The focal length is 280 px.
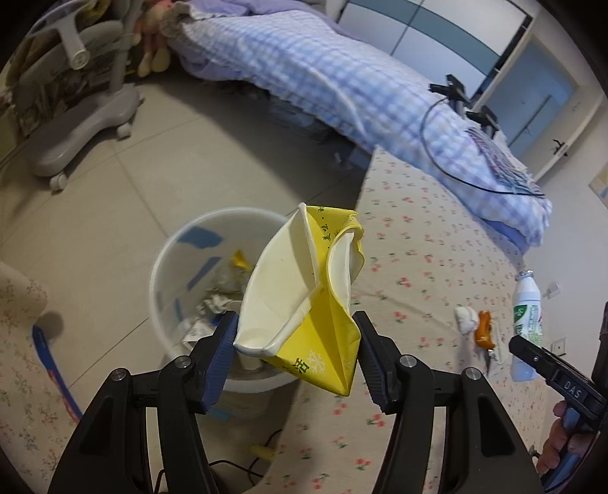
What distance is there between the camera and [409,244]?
29.1cm

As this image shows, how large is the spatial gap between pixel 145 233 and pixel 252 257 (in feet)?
1.253

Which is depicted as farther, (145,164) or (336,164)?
(336,164)

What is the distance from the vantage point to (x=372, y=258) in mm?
266

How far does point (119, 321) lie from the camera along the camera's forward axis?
0.396m

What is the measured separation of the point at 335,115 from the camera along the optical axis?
0.522 meters

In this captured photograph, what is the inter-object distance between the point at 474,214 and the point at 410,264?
30.2 cm

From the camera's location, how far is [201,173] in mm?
646

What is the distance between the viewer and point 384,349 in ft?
0.248

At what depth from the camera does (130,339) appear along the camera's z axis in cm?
39.0

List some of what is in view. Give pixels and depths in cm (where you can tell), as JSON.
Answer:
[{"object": "grey wheeled stand", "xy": [76, 114]}, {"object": "bottle", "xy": [526, 315]}, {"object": "crushed yellow paper cup", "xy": [304, 296], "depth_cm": 9.7}, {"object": "white trash bin", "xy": [167, 266], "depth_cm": 21.2}, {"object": "white wad", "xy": [466, 317], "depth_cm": 24.1}, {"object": "blue checked quilt", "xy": [342, 80], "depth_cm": 45.8}]

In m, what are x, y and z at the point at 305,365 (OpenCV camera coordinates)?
(0.003, 0.040, 0.081)

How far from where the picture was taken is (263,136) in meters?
0.813

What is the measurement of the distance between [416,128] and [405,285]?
1.296ft

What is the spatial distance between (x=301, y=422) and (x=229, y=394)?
0.628 feet

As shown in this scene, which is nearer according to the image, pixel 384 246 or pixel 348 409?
pixel 348 409

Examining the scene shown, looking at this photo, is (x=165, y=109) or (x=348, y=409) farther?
(x=165, y=109)

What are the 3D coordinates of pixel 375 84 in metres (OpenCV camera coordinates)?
(0.191, -0.422, 0.435)
